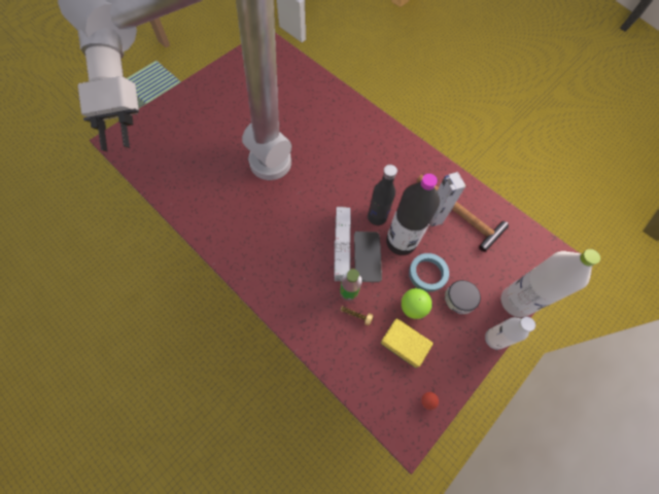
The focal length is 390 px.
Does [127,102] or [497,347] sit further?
[497,347]

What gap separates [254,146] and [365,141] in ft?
1.21

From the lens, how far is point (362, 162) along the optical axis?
120.9 centimetres

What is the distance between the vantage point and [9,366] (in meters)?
1.54

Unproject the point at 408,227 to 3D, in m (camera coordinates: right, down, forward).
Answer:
(0.190, -0.046, 0.932)

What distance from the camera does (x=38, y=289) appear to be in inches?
65.93

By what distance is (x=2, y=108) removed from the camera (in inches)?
81.87

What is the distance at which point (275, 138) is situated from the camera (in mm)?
1059

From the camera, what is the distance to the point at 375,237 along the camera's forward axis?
1093 millimetres

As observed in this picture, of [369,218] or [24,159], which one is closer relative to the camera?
[369,218]

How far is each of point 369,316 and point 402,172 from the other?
47.9cm

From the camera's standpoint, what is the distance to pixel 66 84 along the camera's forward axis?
2.16 m

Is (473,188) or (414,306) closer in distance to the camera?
(414,306)

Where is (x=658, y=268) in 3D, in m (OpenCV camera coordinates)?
(1.521, 0.098, 1.783)

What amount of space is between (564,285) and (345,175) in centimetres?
65.7

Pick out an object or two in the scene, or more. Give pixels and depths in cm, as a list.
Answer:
- hammer (479, 224): 110.0 cm
- bottle (549, 282): 82.7 cm

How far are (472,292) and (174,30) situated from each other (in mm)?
2380

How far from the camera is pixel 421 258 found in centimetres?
105.2
